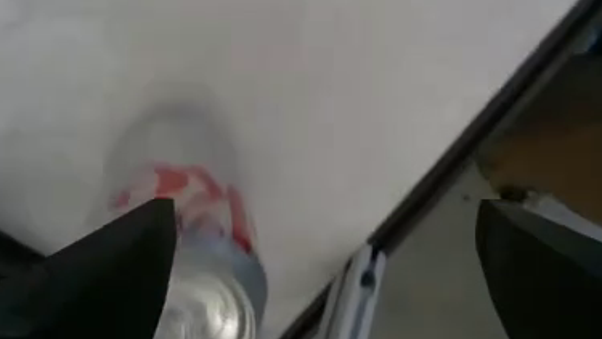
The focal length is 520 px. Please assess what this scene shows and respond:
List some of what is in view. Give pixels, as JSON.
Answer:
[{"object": "silver Diet Coke can", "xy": [178, 272]}]

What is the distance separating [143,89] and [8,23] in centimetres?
6.7

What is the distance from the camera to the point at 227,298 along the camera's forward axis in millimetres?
161

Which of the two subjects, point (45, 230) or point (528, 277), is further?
point (45, 230)

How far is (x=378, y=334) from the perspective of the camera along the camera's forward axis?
1.128 ft

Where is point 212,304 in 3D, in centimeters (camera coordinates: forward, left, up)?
(16.0, 2.7, -4.1)

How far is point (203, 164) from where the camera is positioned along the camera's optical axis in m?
0.27

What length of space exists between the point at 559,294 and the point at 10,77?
0.24 m

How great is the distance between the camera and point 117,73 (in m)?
0.24

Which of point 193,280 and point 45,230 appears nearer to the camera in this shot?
point 193,280

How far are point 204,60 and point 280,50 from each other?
1.49 inches

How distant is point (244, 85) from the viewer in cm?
25.9

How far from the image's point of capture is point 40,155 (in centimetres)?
24.8

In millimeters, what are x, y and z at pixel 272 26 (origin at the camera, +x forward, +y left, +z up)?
(251, 15, 70)

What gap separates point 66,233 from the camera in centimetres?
26.7

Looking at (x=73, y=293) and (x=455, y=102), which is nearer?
(x=73, y=293)

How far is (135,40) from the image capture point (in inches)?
9.38

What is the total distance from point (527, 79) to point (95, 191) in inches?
9.52
